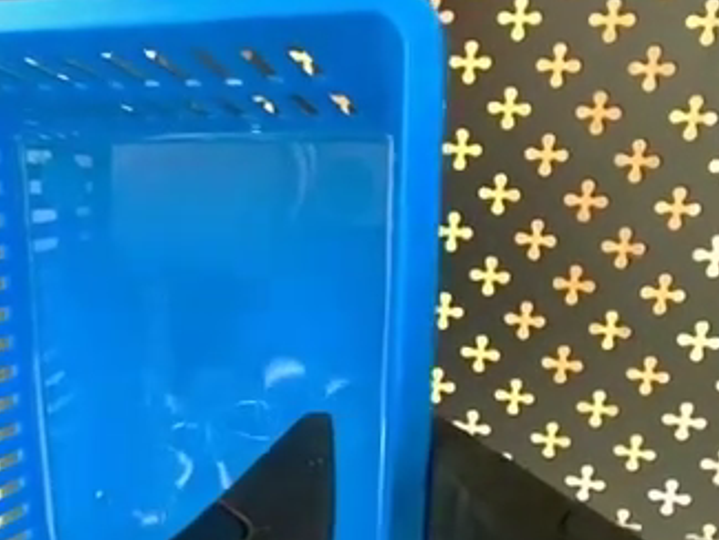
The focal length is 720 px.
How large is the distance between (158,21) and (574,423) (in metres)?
0.19

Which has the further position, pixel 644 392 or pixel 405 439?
pixel 644 392

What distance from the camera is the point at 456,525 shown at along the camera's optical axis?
0.08 m

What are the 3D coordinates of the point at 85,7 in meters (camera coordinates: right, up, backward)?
(-0.038, 0.036, -0.100)

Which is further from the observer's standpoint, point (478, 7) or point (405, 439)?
point (478, 7)

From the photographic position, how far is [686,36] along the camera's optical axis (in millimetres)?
220

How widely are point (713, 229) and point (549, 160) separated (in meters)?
0.05

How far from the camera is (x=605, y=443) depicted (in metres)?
0.24

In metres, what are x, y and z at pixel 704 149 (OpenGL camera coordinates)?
(0.102, 0.035, -0.223)

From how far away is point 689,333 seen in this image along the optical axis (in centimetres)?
23.1

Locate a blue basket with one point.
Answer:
(60,275)

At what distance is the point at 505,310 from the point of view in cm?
24.2

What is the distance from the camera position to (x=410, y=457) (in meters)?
0.09

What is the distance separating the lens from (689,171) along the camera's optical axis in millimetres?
225

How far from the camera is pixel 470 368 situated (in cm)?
24.6

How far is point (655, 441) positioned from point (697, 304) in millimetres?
47

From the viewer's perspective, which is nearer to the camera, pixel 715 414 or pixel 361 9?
pixel 361 9

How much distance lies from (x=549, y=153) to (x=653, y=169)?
3.1cm
